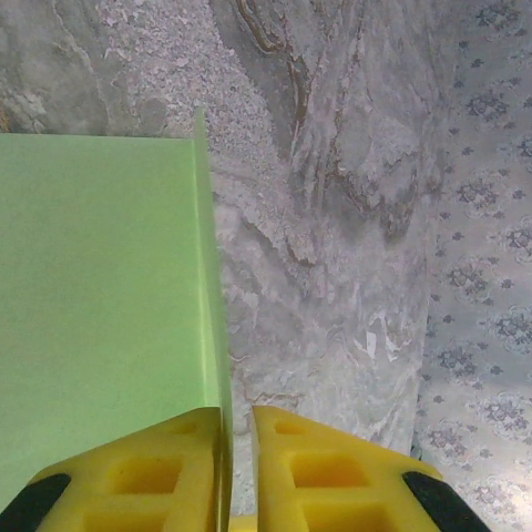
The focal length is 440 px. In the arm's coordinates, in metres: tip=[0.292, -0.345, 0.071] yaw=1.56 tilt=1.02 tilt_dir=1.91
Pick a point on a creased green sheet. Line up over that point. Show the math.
Creased green sheet: pixel (41, 313)
Spot straight below the gripper: (92, 380)
Offset right in the image ≈ -0.012 m
Offset up in the image ≈ 0.022 m
Image right, in the arm's axes = (cos(yaw), sin(yaw)) = (cos(1.56), sin(1.56)) = (0.011, 1.000)
Image up, in the arm's axes = (-sin(yaw), cos(yaw)) = (-1.000, 0.011)
Move = offset right × image right + offset up × image up = -0.012 × (0.011, 1.000) + 0.022 × (-1.000, 0.011) = (-0.022, -0.012) m
New position = tip + move = (0.292, -0.345) + (-0.022, -0.012) = (0.270, -0.357) m
Length of the move = √((-0.022)² + (-0.012)²) = 0.025 m
Lined up before the move (within 0.02 m)? 0.025 ≥ 0.02, so no
